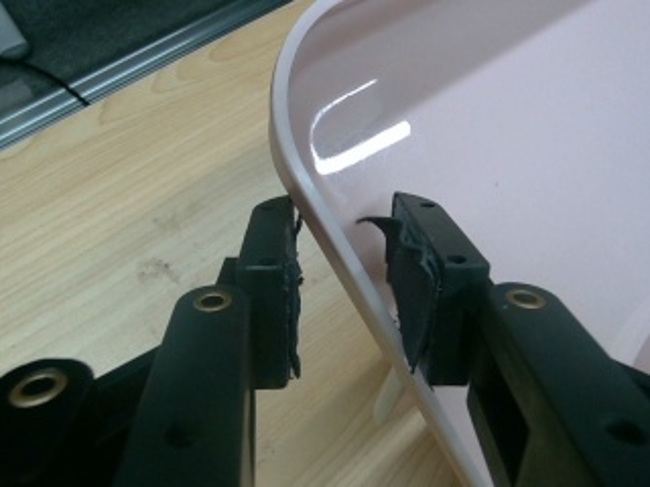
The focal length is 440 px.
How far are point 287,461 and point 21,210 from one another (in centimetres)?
21.3

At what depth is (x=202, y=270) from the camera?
0.26 meters

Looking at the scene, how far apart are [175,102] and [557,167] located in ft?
0.82

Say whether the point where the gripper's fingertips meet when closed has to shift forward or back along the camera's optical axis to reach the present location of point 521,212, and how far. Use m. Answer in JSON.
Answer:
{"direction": "forward", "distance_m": 0.024}

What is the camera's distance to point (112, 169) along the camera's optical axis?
0.28 meters

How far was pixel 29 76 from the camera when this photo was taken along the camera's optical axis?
1.08 metres

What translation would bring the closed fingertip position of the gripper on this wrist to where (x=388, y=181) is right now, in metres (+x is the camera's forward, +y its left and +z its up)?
(0.014, -0.015, 0.012)

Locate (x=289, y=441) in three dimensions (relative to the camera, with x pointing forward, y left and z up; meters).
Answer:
(0.226, 0.018, -0.102)

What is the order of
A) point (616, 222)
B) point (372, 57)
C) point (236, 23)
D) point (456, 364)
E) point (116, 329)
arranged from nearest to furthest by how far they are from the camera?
1. point (456, 364)
2. point (372, 57)
3. point (616, 222)
4. point (116, 329)
5. point (236, 23)

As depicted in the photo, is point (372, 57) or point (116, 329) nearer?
point (372, 57)

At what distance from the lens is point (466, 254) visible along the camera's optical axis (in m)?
0.08

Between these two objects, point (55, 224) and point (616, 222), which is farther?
point (55, 224)

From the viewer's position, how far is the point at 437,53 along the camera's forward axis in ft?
0.41

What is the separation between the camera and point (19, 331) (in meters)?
0.23

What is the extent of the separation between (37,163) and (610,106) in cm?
30.3

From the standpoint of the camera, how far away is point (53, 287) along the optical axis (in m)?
0.24

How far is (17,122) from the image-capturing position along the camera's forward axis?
1.04 m

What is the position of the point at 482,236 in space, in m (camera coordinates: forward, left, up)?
(0.128, -0.045, 0.002)

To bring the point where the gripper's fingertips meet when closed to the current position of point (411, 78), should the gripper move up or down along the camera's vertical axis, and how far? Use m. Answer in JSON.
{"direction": "up", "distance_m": 0.042}

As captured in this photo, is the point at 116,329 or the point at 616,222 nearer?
the point at 616,222

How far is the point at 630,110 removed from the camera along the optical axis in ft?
0.48

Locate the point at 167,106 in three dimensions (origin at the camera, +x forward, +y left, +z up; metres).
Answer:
(0.299, 0.108, 0.094)

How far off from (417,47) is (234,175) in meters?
0.18

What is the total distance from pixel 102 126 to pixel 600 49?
27.8cm

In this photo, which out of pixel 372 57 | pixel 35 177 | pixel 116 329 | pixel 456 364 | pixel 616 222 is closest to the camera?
pixel 456 364

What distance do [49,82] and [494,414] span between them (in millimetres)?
1319

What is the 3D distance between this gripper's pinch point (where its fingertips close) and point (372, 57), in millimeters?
49
